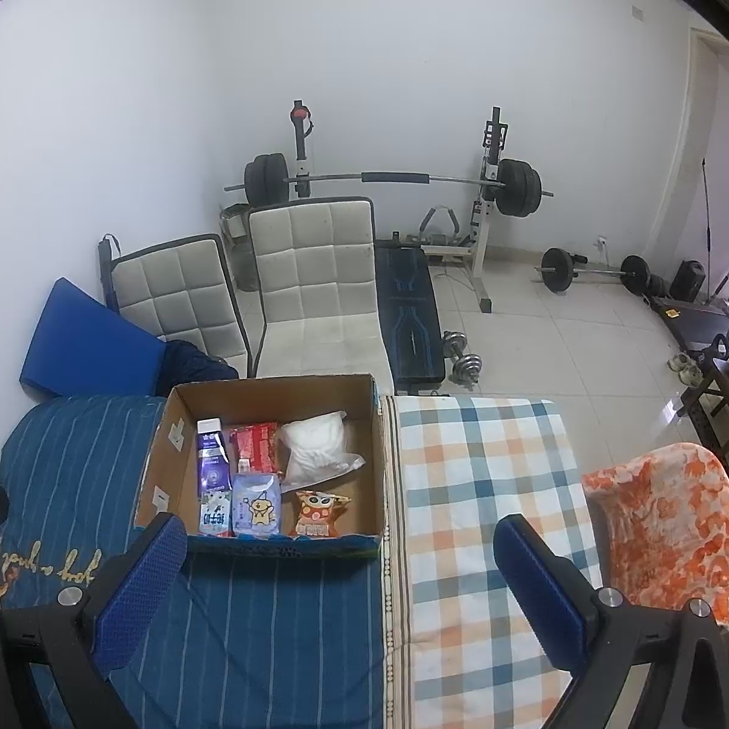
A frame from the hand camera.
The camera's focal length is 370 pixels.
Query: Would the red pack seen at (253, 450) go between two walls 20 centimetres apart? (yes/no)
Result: yes
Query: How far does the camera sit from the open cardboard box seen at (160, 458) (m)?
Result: Approximately 0.535 metres.
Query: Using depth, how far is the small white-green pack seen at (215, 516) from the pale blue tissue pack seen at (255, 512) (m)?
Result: Best guess: 0.066 metres.
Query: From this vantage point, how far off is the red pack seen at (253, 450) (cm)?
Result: Approximately 60.5 centimetres.
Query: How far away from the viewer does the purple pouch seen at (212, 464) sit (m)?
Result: About 0.597 metres from the camera.
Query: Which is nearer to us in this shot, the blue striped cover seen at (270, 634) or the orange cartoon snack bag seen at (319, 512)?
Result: The blue striped cover, by the look of it.
